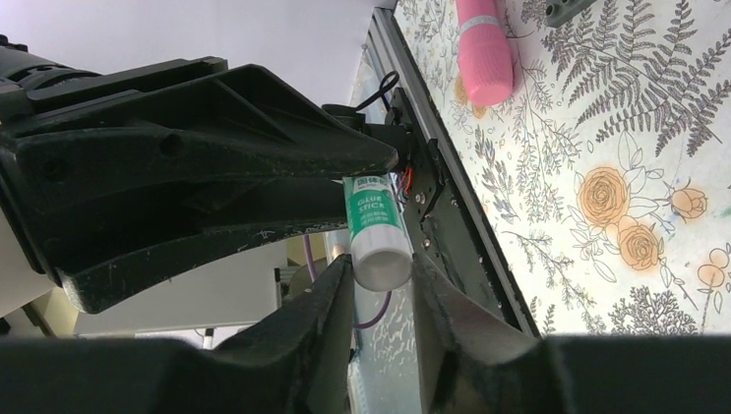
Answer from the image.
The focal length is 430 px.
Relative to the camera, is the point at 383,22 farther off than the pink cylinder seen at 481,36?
yes
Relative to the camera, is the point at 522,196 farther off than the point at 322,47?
no
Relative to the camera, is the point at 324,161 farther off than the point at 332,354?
yes
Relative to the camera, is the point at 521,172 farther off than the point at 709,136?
yes
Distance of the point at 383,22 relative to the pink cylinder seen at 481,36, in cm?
37.8
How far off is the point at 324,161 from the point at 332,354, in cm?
8.7
